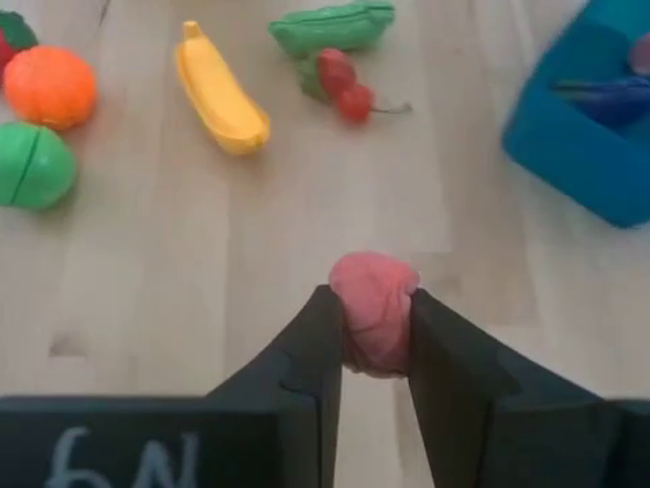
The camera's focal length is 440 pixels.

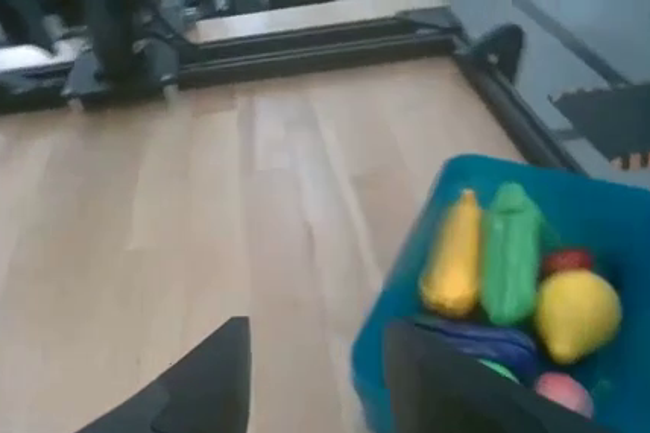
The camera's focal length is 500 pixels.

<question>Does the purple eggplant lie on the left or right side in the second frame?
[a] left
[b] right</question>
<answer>b</answer>
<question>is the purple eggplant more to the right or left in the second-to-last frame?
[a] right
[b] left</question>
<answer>a</answer>
